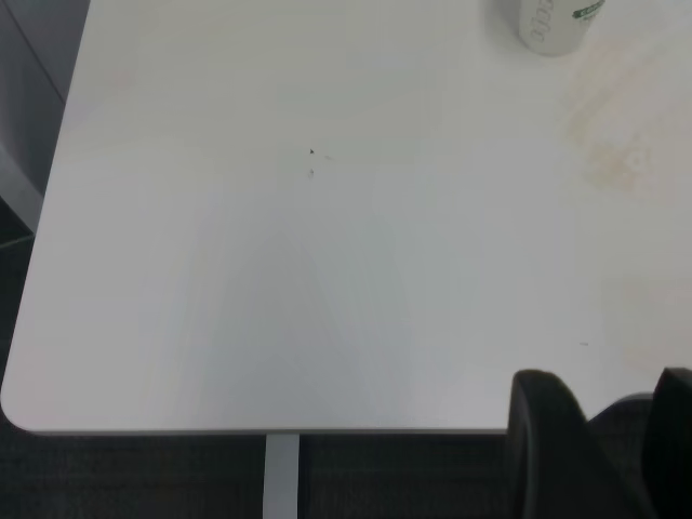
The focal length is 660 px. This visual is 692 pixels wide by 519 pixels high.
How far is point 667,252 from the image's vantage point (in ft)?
1.72

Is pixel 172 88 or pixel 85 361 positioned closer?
pixel 85 361

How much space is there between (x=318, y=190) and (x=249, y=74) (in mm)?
143

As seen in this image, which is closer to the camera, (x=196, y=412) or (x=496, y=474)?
(x=196, y=412)

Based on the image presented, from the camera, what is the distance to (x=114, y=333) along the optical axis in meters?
0.50

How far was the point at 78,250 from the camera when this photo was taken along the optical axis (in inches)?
20.92

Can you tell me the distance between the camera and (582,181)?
0.55 m

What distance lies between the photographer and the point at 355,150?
0.57 meters

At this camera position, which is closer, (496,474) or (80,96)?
(80,96)

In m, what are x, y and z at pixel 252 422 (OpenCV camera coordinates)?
(-0.071, 0.110, 0.469)

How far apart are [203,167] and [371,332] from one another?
0.21 m

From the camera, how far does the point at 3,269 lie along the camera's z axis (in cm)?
161.1

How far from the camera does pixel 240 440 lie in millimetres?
1415

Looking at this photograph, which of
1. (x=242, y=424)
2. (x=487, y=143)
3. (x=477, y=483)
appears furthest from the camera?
(x=477, y=483)

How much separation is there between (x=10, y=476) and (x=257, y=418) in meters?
1.18

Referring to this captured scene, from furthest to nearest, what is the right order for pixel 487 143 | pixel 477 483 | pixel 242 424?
pixel 477 483, pixel 487 143, pixel 242 424

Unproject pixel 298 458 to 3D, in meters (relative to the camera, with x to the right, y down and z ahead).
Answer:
(-0.114, 0.401, 1.388)

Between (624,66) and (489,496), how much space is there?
985 mm

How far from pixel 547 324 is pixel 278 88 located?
1.030ft

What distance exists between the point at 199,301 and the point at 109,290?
0.232ft

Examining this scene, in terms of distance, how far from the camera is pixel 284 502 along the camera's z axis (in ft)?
4.37

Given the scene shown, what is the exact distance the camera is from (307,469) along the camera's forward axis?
4.514 feet

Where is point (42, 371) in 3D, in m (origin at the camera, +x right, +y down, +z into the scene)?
(-0.227, 0.076, 0.488)
